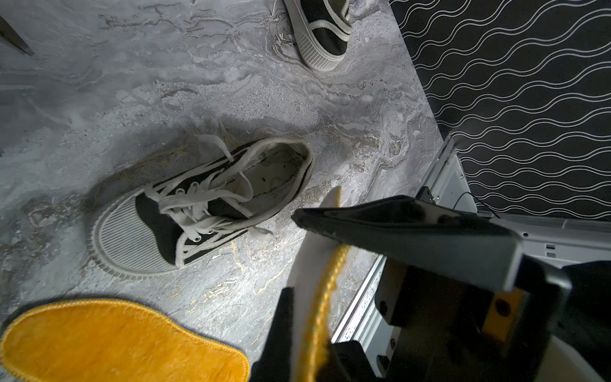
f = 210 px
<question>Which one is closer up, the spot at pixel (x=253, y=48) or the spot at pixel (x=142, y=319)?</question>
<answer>the spot at pixel (x=142, y=319)</answer>
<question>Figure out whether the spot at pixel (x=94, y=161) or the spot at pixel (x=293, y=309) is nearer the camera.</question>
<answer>the spot at pixel (x=293, y=309)</answer>
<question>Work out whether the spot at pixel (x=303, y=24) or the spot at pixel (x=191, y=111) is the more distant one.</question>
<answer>the spot at pixel (x=303, y=24)</answer>
